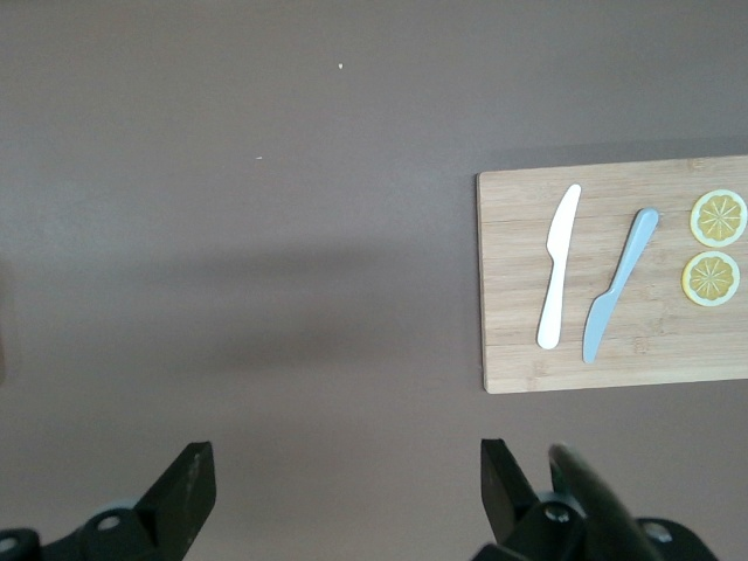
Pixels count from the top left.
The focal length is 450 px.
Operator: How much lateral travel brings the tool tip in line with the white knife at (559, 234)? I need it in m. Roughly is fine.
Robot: right: 0.20
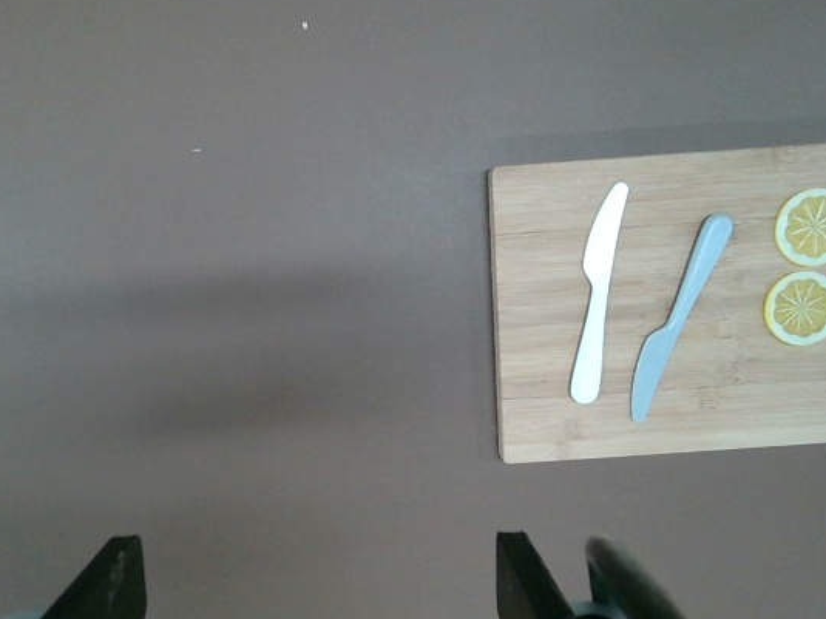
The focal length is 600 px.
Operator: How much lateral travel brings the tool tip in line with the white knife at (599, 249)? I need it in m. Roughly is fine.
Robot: right: 0.20
